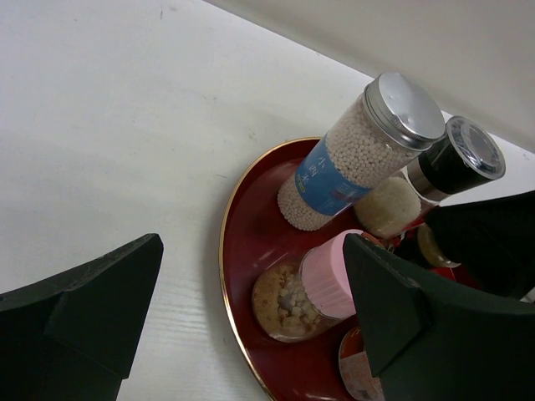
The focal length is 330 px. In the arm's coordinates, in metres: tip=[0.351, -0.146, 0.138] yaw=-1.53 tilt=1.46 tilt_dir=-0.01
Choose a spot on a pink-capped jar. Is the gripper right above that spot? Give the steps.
Pink-capped jar: pixel (322, 280)
Where the gripper would land: (185, 307)
Gap right in the image: about 0.055 m
Gap up in the image: about -0.002 m
Image right, in the arm's axes = (cos(yaw), sin(yaw)) = (cos(-1.53), sin(-1.53)) = (0.041, -0.999)
Image up, in the arm's axes = (-sin(yaw), cos(yaw)) = (0.999, 0.041)
Move = gap right * image right + gap up * image up = 0.055 * (0.041, -0.999) + (-0.002) * (0.999, 0.041) = (0.000, -0.055) m
New position = tip + move = (0.351, -0.146) + (0.000, -0.055) = (0.351, -0.201) m
Distance to move = sqrt(0.000^2 + (-0.055)^2) = 0.055 m
Lined up (within 0.02 m)? 0.055 >= 0.02, so no
